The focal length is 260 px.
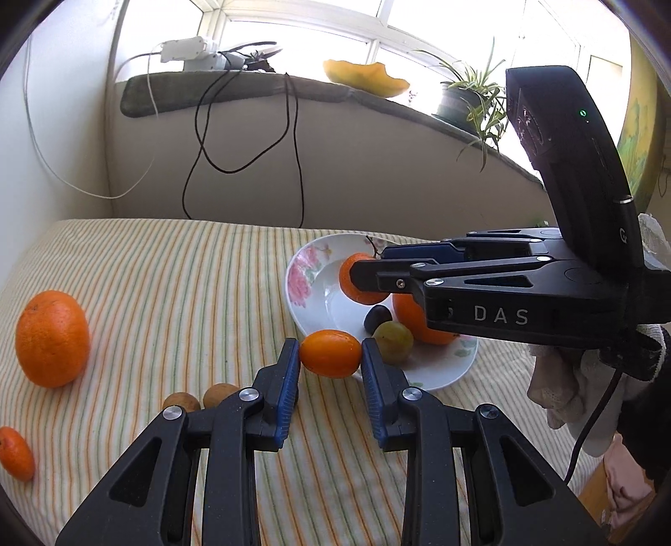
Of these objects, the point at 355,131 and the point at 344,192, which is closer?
the point at 355,131

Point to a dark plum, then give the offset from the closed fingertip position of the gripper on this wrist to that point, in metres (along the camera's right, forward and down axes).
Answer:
(377, 317), offset (0.038, 0.070, -0.004)

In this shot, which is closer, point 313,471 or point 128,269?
point 313,471

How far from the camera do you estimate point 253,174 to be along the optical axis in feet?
1.41

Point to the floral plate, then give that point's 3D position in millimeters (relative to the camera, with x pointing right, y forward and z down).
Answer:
(310,303), at (-15, 198, 18)

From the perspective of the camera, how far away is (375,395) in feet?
0.26

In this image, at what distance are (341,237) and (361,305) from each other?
2.96 inches

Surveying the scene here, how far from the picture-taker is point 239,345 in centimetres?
17.6

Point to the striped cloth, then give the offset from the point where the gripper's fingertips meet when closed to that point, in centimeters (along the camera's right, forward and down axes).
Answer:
[167,286], offset (-14.4, 6.5, -2.9)

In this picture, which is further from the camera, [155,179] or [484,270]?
[155,179]

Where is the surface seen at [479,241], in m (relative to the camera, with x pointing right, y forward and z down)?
(0.091, 0.136, -0.023)

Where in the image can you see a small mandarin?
(16,453)

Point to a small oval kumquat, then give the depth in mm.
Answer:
(331, 354), 110 mm

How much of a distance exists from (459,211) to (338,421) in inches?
23.52

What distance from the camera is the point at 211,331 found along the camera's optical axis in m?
0.18

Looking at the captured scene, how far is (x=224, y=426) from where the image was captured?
0.06 meters

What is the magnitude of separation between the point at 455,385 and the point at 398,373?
136 mm

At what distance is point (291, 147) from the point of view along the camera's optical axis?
1.353 ft

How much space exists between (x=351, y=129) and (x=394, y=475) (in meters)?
0.49

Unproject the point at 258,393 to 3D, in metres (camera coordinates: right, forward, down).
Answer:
(-0.024, 0.078, 0.038)

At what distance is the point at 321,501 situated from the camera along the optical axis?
10.6 centimetres

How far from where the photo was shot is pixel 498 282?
0.240ft
